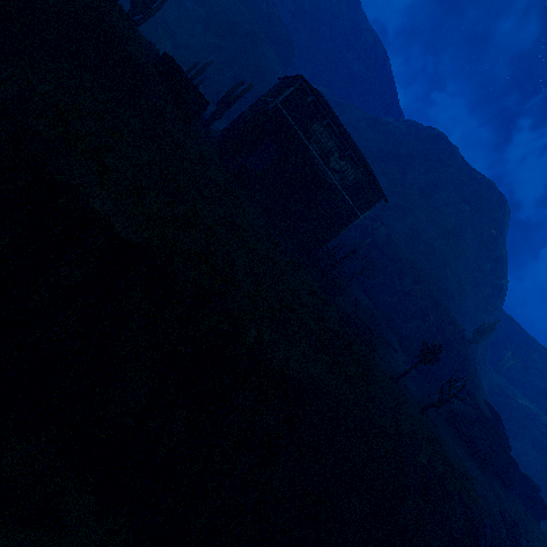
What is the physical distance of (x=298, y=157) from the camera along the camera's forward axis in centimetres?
2681

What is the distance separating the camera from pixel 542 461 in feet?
197

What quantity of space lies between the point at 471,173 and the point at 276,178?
4746 cm

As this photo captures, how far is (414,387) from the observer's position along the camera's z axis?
115 ft

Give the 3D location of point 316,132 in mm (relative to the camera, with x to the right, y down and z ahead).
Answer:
(2823, -9321, 27995)

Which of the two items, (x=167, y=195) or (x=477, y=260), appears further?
(x=477, y=260)

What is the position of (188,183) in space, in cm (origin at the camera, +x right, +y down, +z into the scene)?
(-360, -391, 1859)

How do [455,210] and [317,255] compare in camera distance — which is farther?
[455,210]

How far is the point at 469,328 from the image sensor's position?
59247 millimetres

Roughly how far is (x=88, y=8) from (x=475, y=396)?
127ft

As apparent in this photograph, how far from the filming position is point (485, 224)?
2630 inches

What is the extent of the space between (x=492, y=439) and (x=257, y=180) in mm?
26573

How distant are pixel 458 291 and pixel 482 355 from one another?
49.4 feet

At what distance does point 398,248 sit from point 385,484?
113 feet

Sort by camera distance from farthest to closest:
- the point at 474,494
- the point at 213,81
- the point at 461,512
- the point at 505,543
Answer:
1. the point at 213,81
2. the point at 505,543
3. the point at 474,494
4. the point at 461,512

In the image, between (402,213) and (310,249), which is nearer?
(310,249)

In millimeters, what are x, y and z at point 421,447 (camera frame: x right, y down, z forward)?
(7124, 8274, 20776)

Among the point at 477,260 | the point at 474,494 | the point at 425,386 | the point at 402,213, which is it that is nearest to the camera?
the point at 474,494

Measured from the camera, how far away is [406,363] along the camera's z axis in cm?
3777

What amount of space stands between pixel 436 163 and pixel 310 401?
60504 mm

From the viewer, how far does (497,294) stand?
67568mm

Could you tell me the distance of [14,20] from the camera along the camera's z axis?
1433 cm

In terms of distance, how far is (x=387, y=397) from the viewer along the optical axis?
69.1 feet
